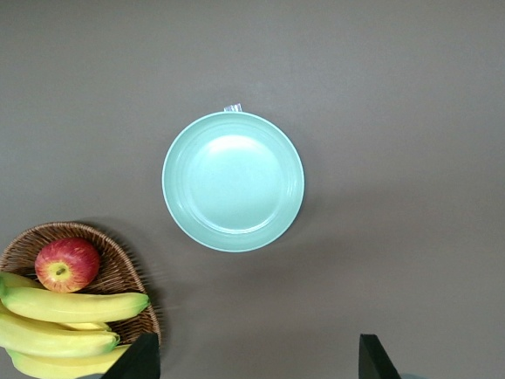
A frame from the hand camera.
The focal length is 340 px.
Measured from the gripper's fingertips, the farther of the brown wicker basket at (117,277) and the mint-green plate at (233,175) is the brown wicker basket.
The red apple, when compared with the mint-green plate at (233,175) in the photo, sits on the left.
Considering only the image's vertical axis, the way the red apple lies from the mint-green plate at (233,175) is down.
